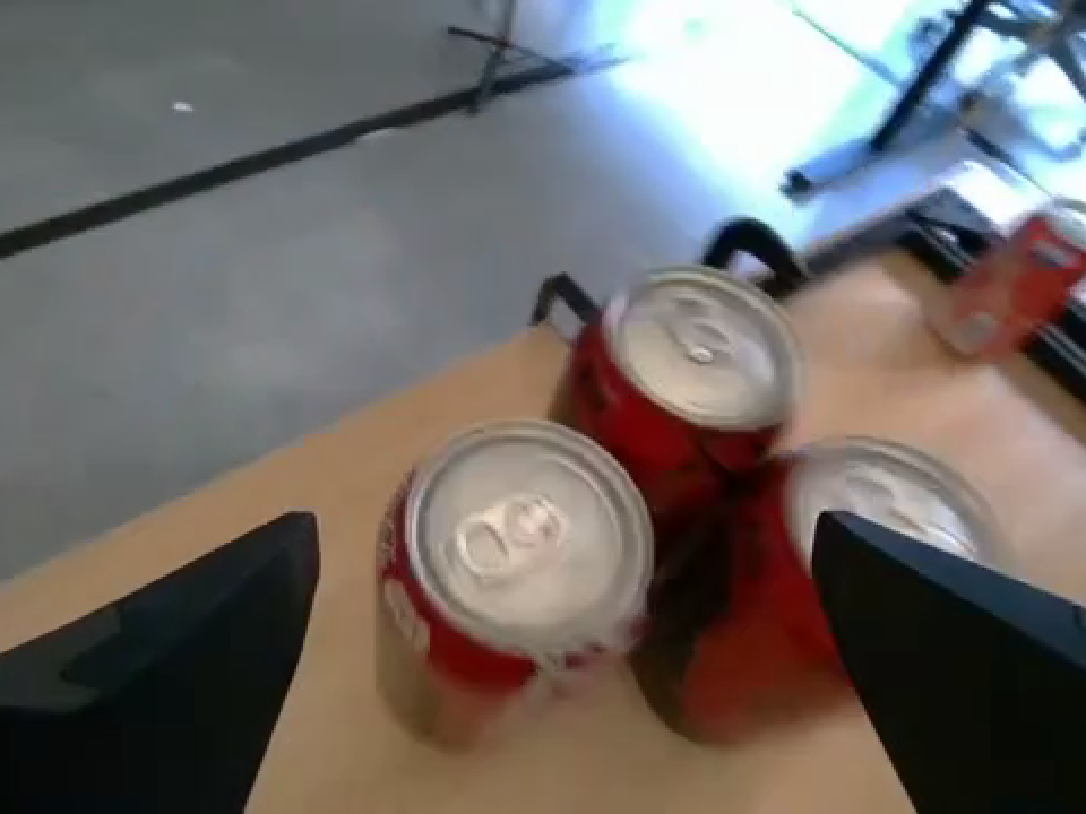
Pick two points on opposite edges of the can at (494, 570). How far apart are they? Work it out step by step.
Real size ~ 6.0 cm
Edges: (425, 462), (569, 686)
Size in pixels = sqrt((569 - 425)**2 + (686 - 462)**2) = 266 px
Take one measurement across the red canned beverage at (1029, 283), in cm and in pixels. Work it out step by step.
Real size ~ 6.4 cm
Edges: (997, 247), (1057, 314)
Size in pixels = sqrt((1057 - 997)**2 + (314 - 247)**2) = 90 px
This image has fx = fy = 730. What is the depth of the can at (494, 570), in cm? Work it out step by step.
Depth = focal length * real size / size in pixels = 730 * 6.0 / 266 = 16.5 cm
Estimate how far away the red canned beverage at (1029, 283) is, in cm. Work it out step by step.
Depth = focal length * real size / size in pixels = 730 * 6.4 / 90 = 51.9 cm
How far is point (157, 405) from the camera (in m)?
1.391
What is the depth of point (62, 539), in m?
1.231
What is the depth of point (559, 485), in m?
0.167
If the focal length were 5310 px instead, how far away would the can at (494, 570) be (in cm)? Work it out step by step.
Depth = focal length * real size / size in pixels = 5310 * 6.0 / 266 = 119.8 cm
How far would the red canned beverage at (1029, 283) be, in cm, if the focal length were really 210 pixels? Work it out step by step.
Depth = focal length * real size / size in pixels = 210 * 6.4 / 90 = 14.9 cm
